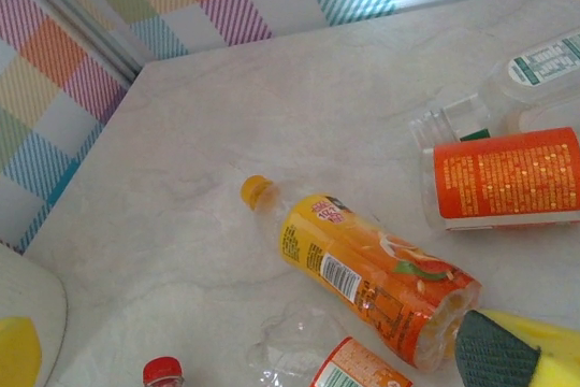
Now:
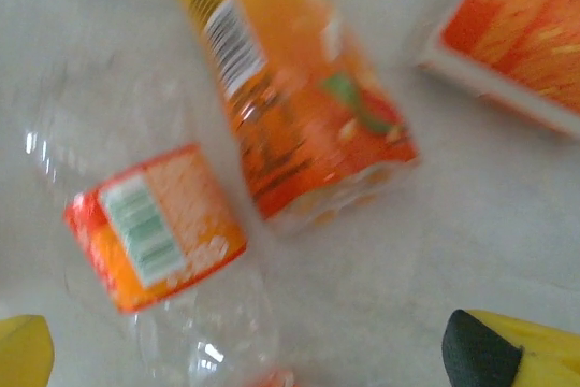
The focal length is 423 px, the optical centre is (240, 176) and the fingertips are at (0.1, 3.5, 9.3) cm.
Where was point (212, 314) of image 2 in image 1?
out of view
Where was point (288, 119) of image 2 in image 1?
[388, 297]
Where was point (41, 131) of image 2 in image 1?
[270, 369]
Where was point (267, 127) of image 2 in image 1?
[381, 307]
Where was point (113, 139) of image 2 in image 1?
[307, 353]
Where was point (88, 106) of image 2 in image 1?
[286, 343]
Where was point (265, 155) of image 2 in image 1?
[389, 322]
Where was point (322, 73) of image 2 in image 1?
[392, 265]
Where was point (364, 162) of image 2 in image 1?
[438, 299]
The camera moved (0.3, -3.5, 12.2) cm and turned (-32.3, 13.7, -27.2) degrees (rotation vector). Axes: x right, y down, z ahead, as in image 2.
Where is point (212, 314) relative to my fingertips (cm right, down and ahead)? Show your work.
Same point in image 1: out of view, so can't triangulate
Estimated depth ≈ 17.3 cm
Right of the camera = (x − centre x) × depth / focal length = (212 − 240) × 17.3 / 423 = -1.1 cm
Down from the camera = (y − centre y) × depth / focal length = (314 − 176) × 17.3 / 423 = 5.6 cm
From the fingertips = (right, down, depth) − fingertips = (-1.1, 5.6, 17.3) − (0.1, 3.5, 9.3) = (-1.2, 2.1, 8.0) cm
Would the fingertips close on that exact spot? no
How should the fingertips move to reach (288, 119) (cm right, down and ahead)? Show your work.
Same point in image 1: (388, 297)
Lens distortion: small
Corrected for the turn = (388, 297) rotated by (32.3, -13.7, 27.2) degrees = (269, 88)
Disparity in y = 88 − 119 = -31 px
Pixels from centre = 88 − 176 = -88 px
Depth = (focal length × move down − pixels from centre × move ahead) / disparity = (423 × (-3.5) − (-88) × 12.2) / (-31) = (-1480.5 − (-1073.6)) / (-31) = -406.9 / (-31) = 13.1 cm
Right of the camera = (x − centre x) × depth / focal length = (288 − 240) × 13.1 / 423 = 1.5 cm
Down from the camera = (y − centre y) × depth / focal length = (119 − 176) × 13.1 / 423 = -1.8 cm
From the fingertips = (right, down, depth) − fingertips = (1.5, -1.8, 13.1) − (0.1, 3.5, 9.3) = (1.4, -5.3, 3.8) cm
Would the fingertips close on that exact spot? no
